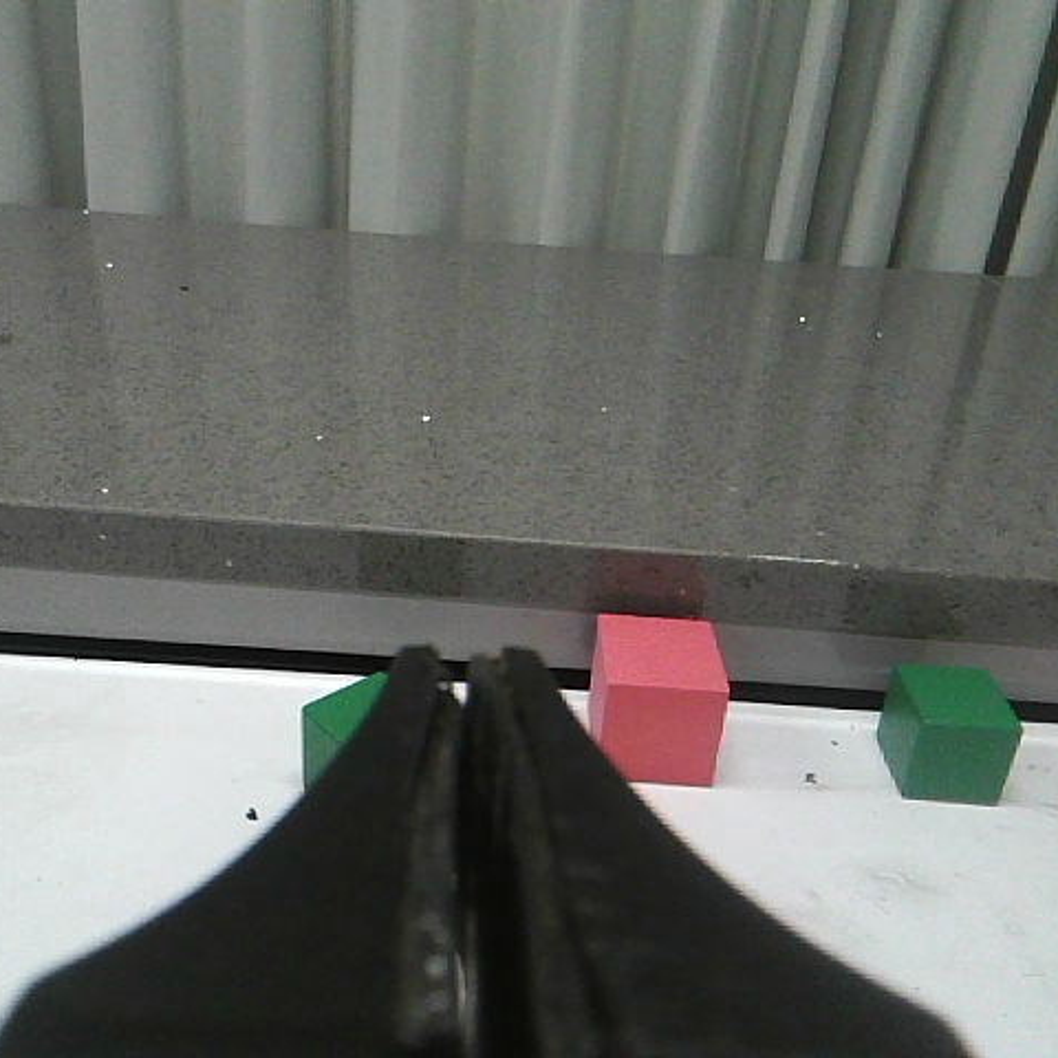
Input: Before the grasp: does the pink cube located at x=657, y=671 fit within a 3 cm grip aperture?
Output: no
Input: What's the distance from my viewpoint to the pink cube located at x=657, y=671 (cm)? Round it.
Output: Depth: 53 cm.
